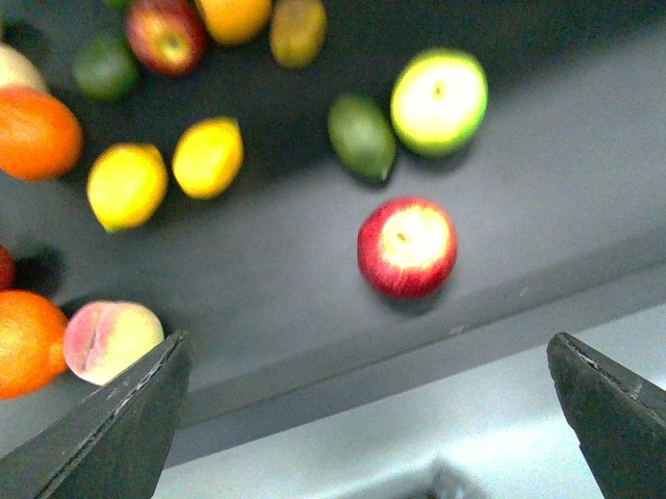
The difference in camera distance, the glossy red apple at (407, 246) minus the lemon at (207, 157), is -7.9 cm.
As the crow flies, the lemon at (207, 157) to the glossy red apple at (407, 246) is 21.2 cm.
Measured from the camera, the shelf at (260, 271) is 39.3 cm away.
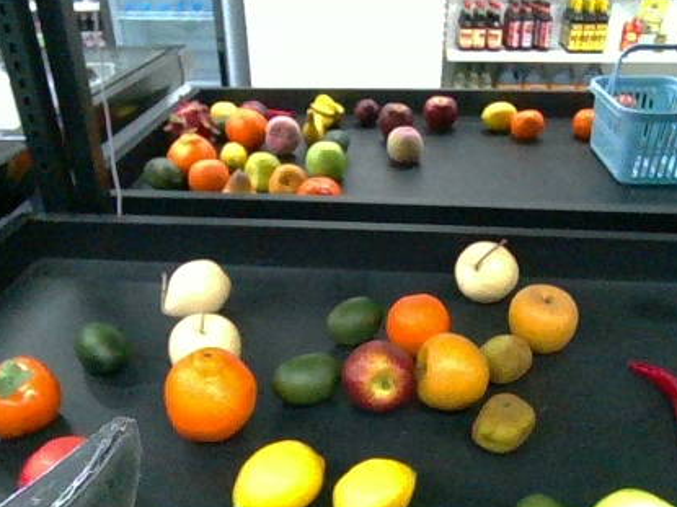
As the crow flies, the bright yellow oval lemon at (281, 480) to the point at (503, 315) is 47.6 cm.
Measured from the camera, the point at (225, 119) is 177.1 cm away.
